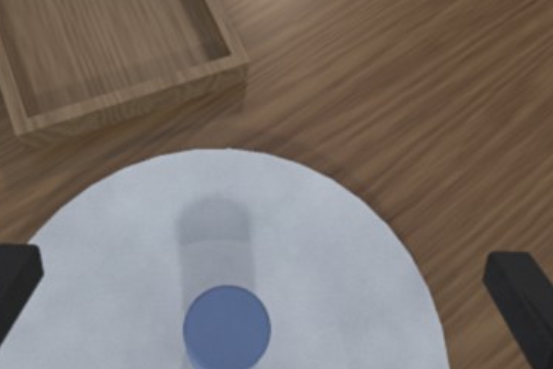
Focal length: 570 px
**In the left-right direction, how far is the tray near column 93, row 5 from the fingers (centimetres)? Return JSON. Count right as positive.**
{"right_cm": -9.7}

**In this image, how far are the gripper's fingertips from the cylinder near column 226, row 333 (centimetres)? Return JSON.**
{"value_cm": 8.2}

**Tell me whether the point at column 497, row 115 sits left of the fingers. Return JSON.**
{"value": false}

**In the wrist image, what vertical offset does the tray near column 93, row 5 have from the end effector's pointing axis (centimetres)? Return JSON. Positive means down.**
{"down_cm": -2.8}

